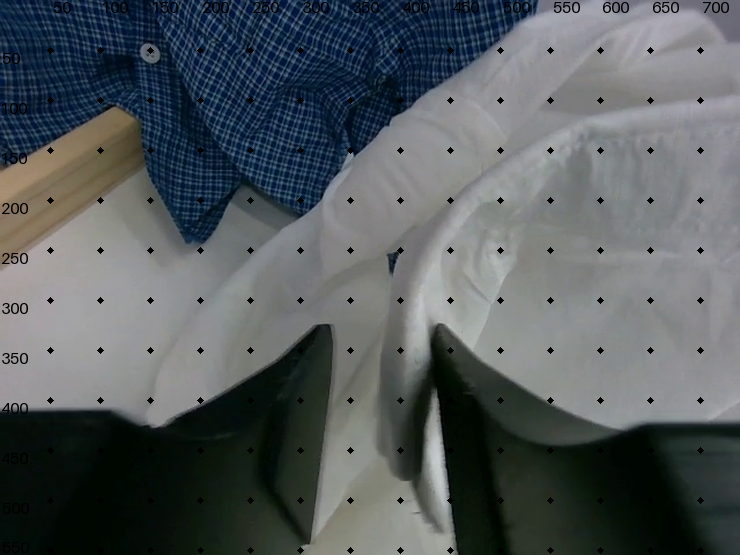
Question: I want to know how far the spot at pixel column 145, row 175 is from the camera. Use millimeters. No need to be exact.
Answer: 345

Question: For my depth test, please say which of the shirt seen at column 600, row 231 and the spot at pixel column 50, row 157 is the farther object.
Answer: spot at pixel column 50, row 157

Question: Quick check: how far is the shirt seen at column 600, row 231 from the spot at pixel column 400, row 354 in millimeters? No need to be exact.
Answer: 82

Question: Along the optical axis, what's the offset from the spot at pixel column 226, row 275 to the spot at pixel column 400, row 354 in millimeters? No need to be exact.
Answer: -207

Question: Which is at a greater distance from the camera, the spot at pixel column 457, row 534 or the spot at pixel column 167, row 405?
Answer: spot at pixel column 167, row 405

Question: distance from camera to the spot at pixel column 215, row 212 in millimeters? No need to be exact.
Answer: 342

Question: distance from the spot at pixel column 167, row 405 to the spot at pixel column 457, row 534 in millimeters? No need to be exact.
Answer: 230

